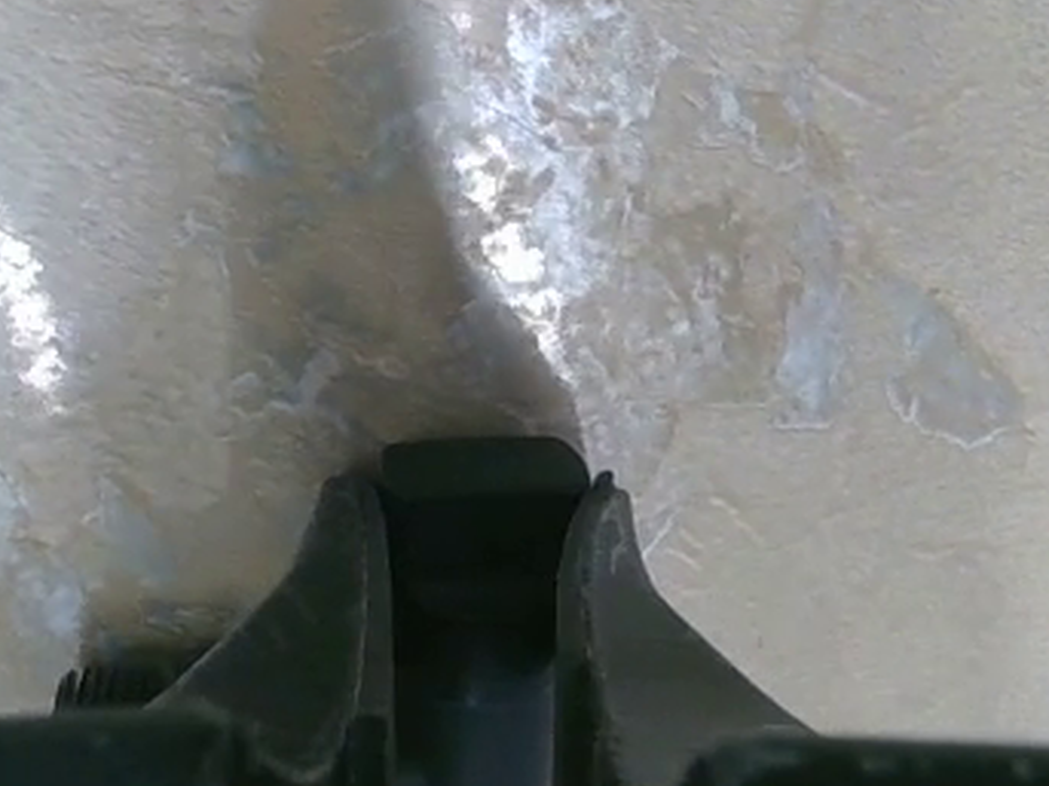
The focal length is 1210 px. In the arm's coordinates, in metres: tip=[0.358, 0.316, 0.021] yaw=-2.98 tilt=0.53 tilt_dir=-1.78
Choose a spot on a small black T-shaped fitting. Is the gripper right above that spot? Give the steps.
Small black T-shaped fitting: pixel (481, 649)
Spot straight below the gripper: (470, 474)
Error right in the image ~ -0.004 m
Error up in the image ~ -0.011 m
Image right, in the arm's axes = (cos(yaw), sin(yaw)) = (cos(-2.98), sin(-2.98)) = (-0.987, -0.161)
Image up, in the arm's axes = (-sin(yaw), cos(yaw)) = (0.161, -0.987)
Move = error right * image right + error up * image up = -0.004 * (-0.987, -0.161) + (-0.011) * (0.161, -0.987) = (0.002, 0.012) m
Target = tip + move = (0.358, 0.316) + (0.002, 0.012) = (0.360, 0.328) m
Distance to move = sqrt(0.002**2 + 0.012**2) = 0.012 m
Lined up (within 0.02 m)? 0.012 < 0.02, so yes
